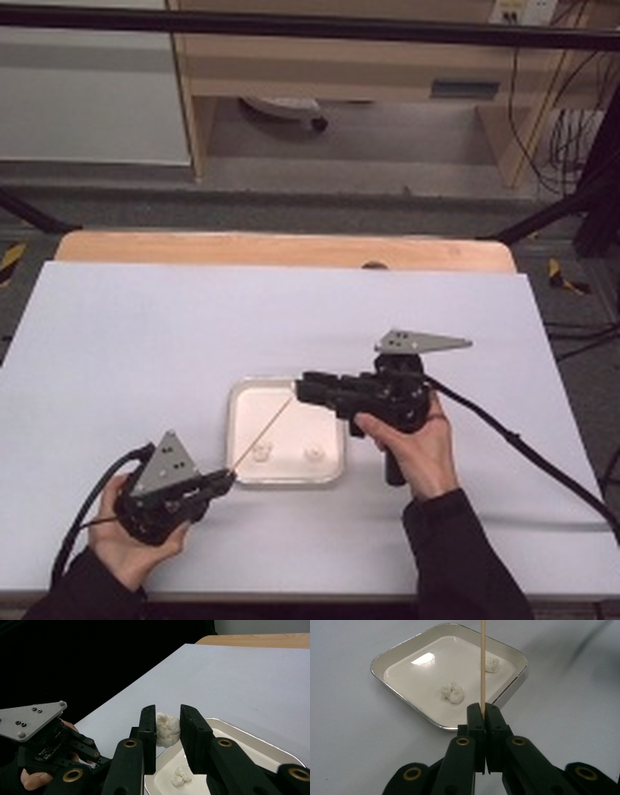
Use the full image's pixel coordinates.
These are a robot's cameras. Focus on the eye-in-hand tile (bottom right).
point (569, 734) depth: 6.3 inches.
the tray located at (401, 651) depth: 8.3 inches.
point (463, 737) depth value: 2.9 inches.
